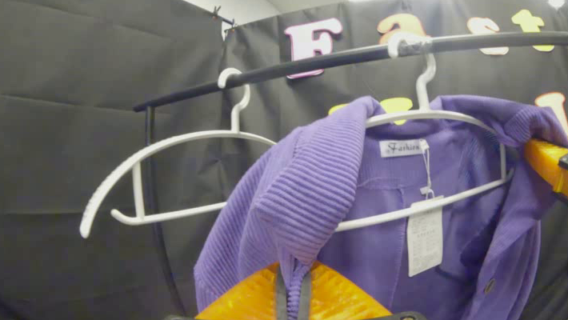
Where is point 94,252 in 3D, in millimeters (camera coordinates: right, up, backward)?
(-675, -410, -680)

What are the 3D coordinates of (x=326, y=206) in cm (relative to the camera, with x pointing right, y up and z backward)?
(1.9, -2.5, -11.5)

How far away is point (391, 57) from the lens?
8.59 inches

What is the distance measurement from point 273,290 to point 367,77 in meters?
0.98

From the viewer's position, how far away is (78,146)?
665 mm

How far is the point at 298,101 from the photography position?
1.04m

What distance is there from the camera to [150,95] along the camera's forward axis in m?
0.90

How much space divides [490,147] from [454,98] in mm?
77

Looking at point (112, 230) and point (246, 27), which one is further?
point (246, 27)

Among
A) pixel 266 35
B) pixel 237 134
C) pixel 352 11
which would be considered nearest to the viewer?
pixel 237 134

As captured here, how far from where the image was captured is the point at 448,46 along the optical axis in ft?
0.65

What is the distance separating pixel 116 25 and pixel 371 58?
108.0cm

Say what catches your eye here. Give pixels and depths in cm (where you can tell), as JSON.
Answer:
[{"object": "purple knit cardigan", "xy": [377, 259]}, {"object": "black rail", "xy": [334, 62], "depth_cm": 25.8}, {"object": "white hanger", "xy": [431, 114]}]

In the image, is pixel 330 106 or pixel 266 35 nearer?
pixel 330 106

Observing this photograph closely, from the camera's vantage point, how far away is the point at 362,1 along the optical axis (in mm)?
961

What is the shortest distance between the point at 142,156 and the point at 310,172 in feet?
0.56

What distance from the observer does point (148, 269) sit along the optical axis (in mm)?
838

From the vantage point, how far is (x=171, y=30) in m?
0.99
